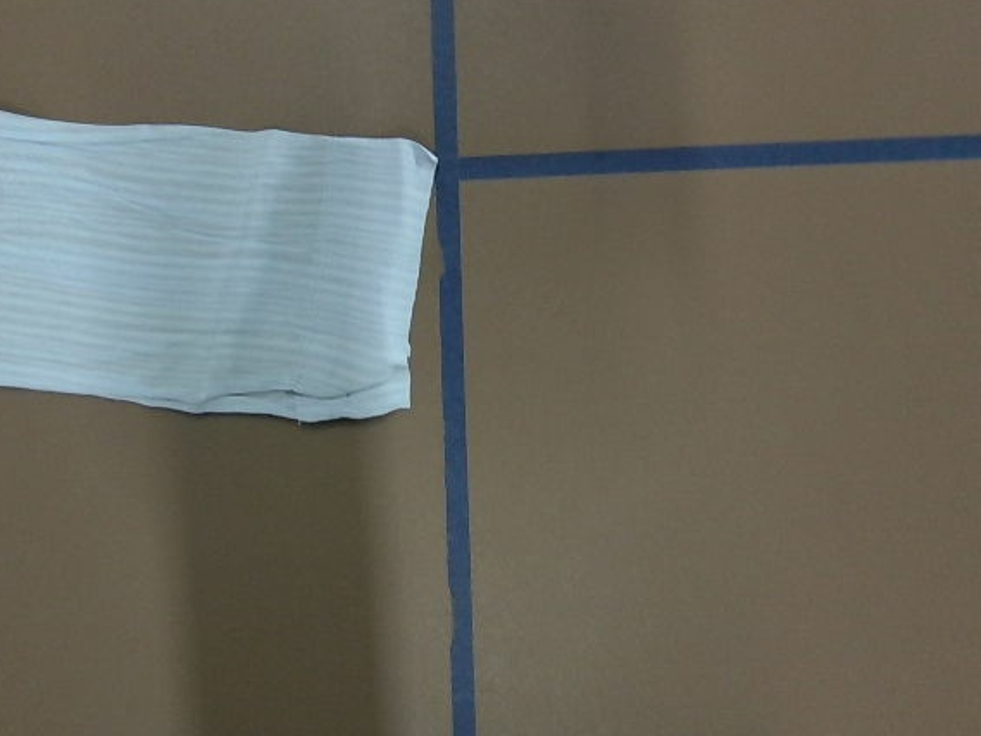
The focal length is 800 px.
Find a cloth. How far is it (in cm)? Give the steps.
Pixel: (171, 266)
Edges: (130, 400), (157, 124)
Apparent size = sqrt((157 - 130)^2 + (400 - 124)^2) = 277 px
Actual size ≈ 12.1 cm
Distance = focal length * actual size / apparent size = 800 * 12.1 / 277 = 34.9 cm
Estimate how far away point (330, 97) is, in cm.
34.6
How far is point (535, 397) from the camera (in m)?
0.347
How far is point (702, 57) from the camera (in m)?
0.337
